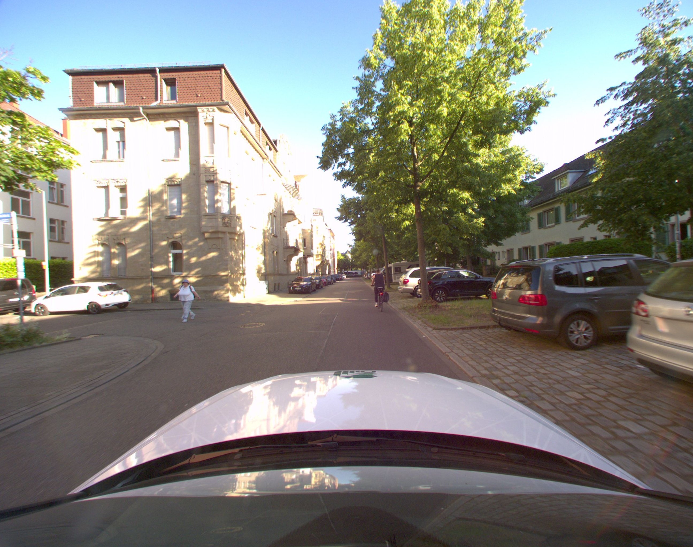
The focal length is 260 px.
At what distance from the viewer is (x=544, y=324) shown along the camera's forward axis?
15.1 ft

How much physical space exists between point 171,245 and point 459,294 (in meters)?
17.4

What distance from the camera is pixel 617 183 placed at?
22.3 feet

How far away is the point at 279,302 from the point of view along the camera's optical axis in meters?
15.6

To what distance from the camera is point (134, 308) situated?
13803 mm

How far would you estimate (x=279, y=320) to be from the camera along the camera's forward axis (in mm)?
8853

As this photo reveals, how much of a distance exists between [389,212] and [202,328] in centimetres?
895

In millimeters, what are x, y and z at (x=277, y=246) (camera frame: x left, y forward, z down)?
(7178, 25194, -2399)

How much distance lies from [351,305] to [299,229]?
87.0 ft

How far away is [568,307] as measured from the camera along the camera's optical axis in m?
4.55

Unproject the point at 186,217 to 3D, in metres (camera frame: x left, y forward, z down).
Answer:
(10.20, 16.06, -3.34)

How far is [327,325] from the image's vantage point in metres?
7.42

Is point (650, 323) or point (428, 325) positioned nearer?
point (650, 323)

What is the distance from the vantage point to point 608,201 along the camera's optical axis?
784cm

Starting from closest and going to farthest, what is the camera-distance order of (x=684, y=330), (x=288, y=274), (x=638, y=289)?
(x=684, y=330), (x=638, y=289), (x=288, y=274)

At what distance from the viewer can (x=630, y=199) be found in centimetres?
689

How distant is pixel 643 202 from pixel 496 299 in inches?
260

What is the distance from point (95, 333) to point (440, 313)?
1135 centimetres

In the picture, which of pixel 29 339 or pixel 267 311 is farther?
pixel 267 311

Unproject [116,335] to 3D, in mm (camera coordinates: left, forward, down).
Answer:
(7219, 7969, 1941)

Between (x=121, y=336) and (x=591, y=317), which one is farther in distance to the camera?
(x=121, y=336)

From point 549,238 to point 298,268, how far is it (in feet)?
91.4

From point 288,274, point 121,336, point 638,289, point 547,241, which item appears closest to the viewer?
point 638,289
